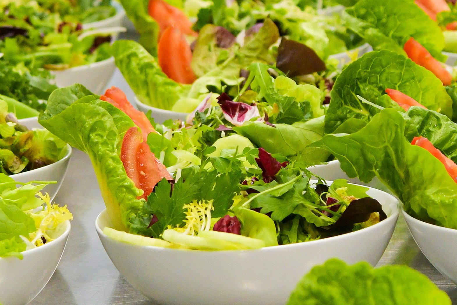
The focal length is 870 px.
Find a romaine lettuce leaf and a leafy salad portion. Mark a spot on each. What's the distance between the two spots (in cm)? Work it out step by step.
Romaine lettuce leaf: at (99, 146), depth ≈ 50.4 cm
Leafy salad portion: at (201, 179), depth ≈ 47.1 cm
Gap in the image plane ≈ 6.3 cm
Depth gap = 50.4 − 47.1 = 3.3 cm
Total distance = √(gap in the image plane² + depth gap²) = √(6.3² + 3.3²) = 7.1 cm
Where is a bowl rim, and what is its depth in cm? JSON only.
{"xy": [271, 248], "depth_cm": 43.4}
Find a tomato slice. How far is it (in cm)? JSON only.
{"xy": [141, 162], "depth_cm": 51.5}
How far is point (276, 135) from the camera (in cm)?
57.4
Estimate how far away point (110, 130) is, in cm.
51.2
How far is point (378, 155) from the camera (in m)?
0.497
